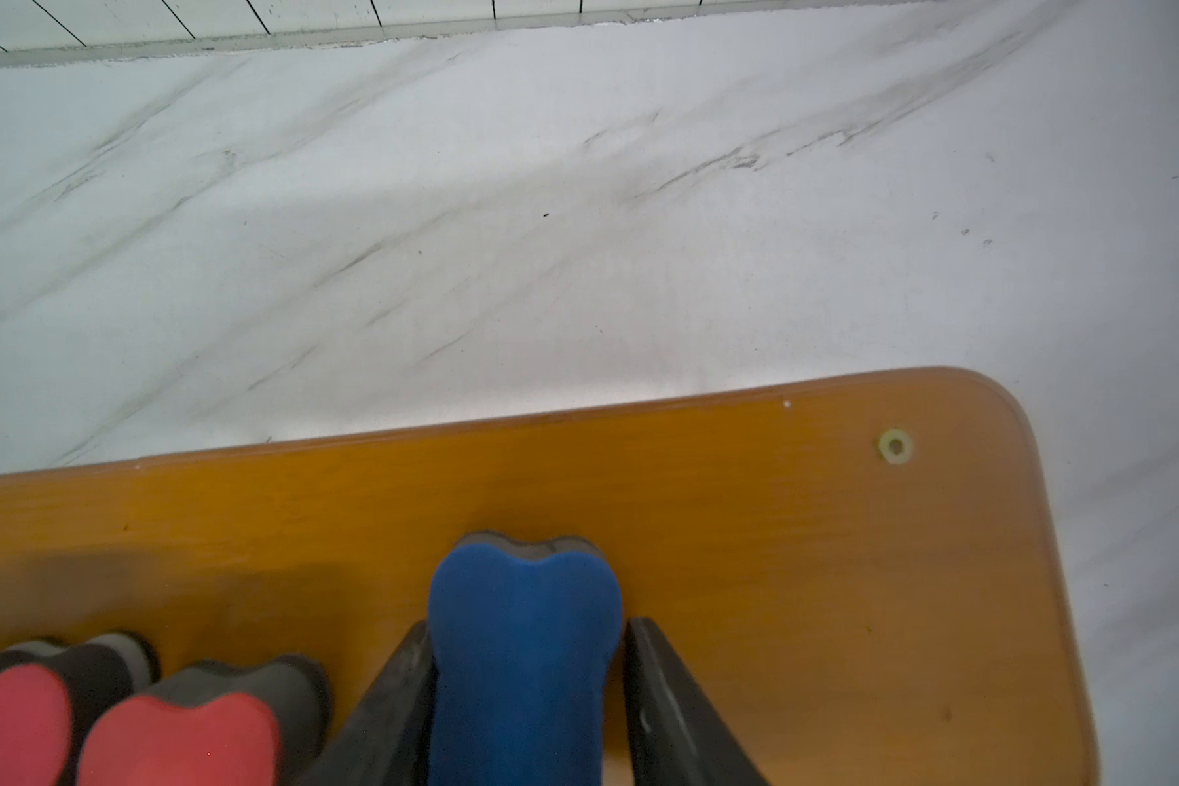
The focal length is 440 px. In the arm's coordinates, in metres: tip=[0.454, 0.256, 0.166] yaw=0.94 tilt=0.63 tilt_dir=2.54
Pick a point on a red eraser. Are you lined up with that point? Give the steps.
Red eraser: at (154, 743)
Going straight down, the gripper lands at: (536, 644)
Offset right in the image ≈ -0.071 m
Offset up in the image ≈ -0.013 m
Image right, in the arm's axes = (cos(yaw), sin(yaw)) = (cos(0.94), sin(0.94)) = (0.590, 0.808)
Image up, in the arm's axes = (-sin(yaw), cos(yaw)) = (-0.808, 0.590)
Move = offset right × image right + offset up × image up = -0.071 × (0.590, 0.808) + (-0.013) × (-0.808, 0.590) = (-0.031, -0.065) m
New position = tip + move = (0.454, 0.256) + (-0.031, -0.065) = (0.423, 0.191) m
Length of the move = √((-0.031)² + (-0.065)²) = 0.072 m
Lined up (within 0.02 m)? 0.072 ≥ 0.02, so no
